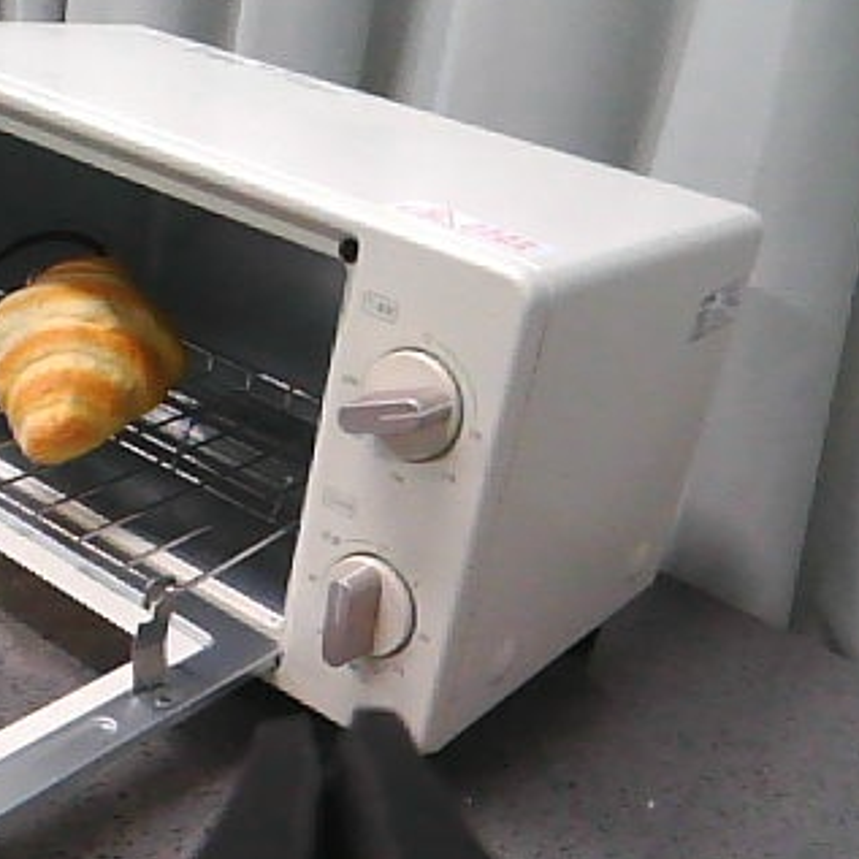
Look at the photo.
Question: gripper aperture needed for the bread located at (74, 348) (inches)? A rough figure will do.
Answer: 3

Question: What's the range from the camera to the bread located at (74, 348) (inches)? A rough figure will do.
Answer: 21

